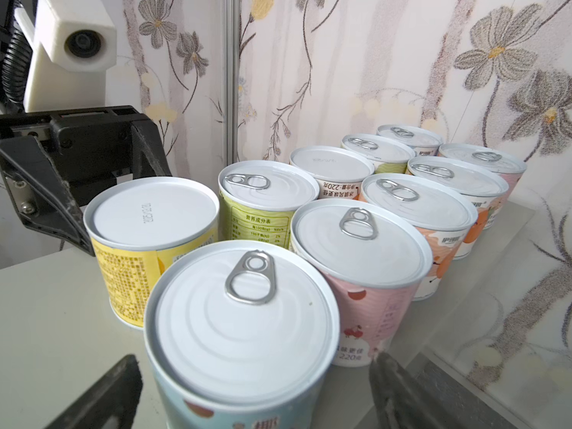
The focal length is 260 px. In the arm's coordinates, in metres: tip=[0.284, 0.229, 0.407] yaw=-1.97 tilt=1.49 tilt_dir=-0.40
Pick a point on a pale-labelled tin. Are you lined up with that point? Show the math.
Pale-labelled tin: pixel (243, 315)
Where the gripper would land if lowered vertically: (251, 369)
Offset right in the image ≈ -0.004 m
Offset up in the image ≈ 0.014 m
Image right, in the arm's axes = (cos(yaw), sin(yaw)) = (cos(-1.97), sin(-1.97)) = (-0.389, -0.921)
Image up, in the arm's axes = (-sin(yaw), cos(yaw)) = (0.921, -0.389)
Move = offset right × image right + offset up × image up = -0.004 × (-0.389, -0.921) + 0.014 × (0.921, -0.389) = (0.014, -0.002) m
Target = tip + move = (0.284, 0.229) + (0.014, -0.002) = (0.298, 0.227) m
Length of the move = √(0.014² + (-0.002)²) = 0.014 m
Lined up (within 0.02 m)? 0.014 < 0.02, so yes
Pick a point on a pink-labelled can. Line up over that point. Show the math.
Pink-labelled can: pixel (369, 252)
Where the gripper would land if lowered vertically: (251, 369)
Offset right in the image ≈ 0.062 m
Offset up in the image ≈ 0.056 m
Image right, in the arm's axes = (cos(yaw), sin(yaw)) = (cos(-1.97), sin(-1.97)) = (-0.389, -0.921)
Image up, in the arm's axes = (-sin(yaw), cos(yaw)) = (0.921, -0.389)
Move = offset right × image right + offset up × image up = 0.062 × (-0.389, -0.921) + 0.056 × (0.921, -0.389) = (0.027, -0.079) m
Target = tip + move = (0.284, 0.229) + (0.027, -0.079) = (0.311, 0.150) m
Length of the move = √(0.027² + (-0.079)²) = 0.083 m
Already lined up (within 0.02 m)? 0.083 ≥ 0.02, so no
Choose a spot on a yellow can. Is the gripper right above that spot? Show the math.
Yellow can: pixel (151, 218)
Where the gripper would land if lowered vertically: (251, 369)
Offset right in the image ≈ -0.057 m
Offset up in the image ≈ 0.070 m
Image right, in the arm's axes = (cos(yaw), sin(yaw)) = (cos(-1.97), sin(-1.97)) = (-0.389, -0.921)
Image up, in the arm's axes = (-sin(yaw), cos(yaw)) = (0.921, -0.389)
Move = offset right × image right + offset up × image up = -0.057 × (-0.389, -0.921) + 0.070 × (0.921, -0.389) = (0.087, 0.025) m
Target = tip + move = (0.284, 0.229) + (0.087, 0.025) = (0.371, 0.254) m
Length of the move = √(0.087² + 0.025²) = 0.091 m
Lined up (within 0.02 m)? 0.091 ≥ 0.02, so no
